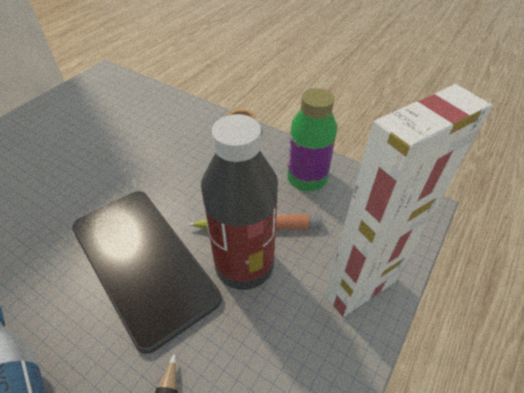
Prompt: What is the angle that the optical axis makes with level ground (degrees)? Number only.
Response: 49

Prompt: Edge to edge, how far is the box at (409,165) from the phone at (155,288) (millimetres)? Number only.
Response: 89

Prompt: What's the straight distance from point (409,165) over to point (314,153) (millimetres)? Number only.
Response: 183

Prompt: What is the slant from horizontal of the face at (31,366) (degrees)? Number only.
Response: 78

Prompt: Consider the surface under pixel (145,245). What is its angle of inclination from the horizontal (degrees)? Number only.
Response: 0

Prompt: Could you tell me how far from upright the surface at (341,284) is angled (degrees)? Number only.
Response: 0

